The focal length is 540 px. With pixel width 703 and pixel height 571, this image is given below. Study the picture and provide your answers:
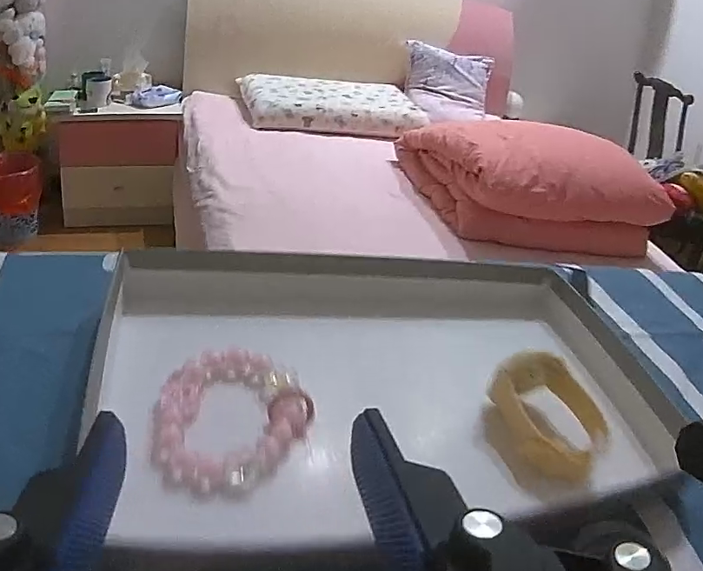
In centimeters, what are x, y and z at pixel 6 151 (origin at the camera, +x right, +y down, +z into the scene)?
(-126.4, -51.9, 164.9)

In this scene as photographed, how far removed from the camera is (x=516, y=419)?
0.271 meters

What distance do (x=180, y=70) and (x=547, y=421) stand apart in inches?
80.60

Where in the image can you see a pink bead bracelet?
(229, 435)

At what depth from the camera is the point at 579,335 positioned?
1.221ft

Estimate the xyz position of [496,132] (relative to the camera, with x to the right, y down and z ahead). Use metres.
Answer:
(0.393, -0.395, 1.335)

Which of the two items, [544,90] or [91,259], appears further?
[544,90]

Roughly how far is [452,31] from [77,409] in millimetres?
2315

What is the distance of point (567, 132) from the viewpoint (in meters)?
1.438

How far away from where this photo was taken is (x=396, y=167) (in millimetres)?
1625

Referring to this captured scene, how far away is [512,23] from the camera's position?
2.216 m

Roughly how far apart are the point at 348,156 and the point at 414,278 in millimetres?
1301

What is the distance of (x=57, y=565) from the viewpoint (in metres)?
0.063

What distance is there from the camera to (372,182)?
57.72 inches

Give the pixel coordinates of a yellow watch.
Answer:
(545, 431)

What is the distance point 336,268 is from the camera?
0.356 meters

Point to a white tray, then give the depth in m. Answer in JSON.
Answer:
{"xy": [328, 299], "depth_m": 0.355}

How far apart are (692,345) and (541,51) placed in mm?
2418

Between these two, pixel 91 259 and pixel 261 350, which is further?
pixel 91 259

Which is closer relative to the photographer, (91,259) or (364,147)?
(91,259)
